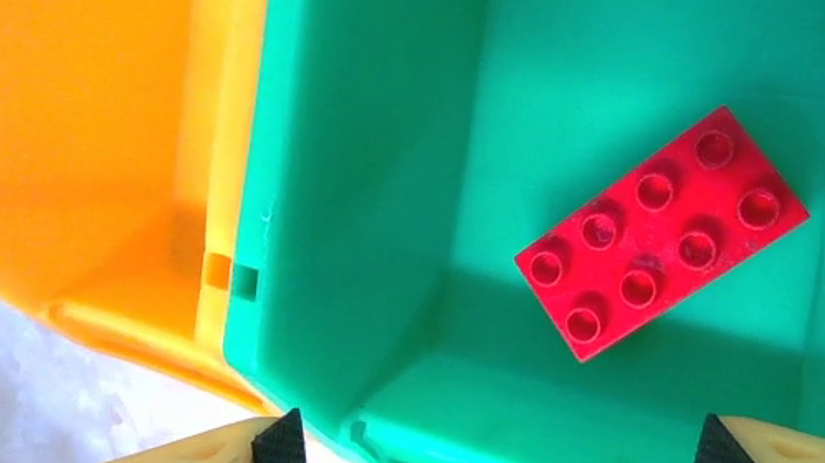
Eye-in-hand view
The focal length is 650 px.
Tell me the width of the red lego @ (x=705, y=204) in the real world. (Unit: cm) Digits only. 3.1
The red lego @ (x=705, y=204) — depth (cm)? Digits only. 14.8
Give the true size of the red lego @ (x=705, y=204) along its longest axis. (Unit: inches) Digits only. 2.5
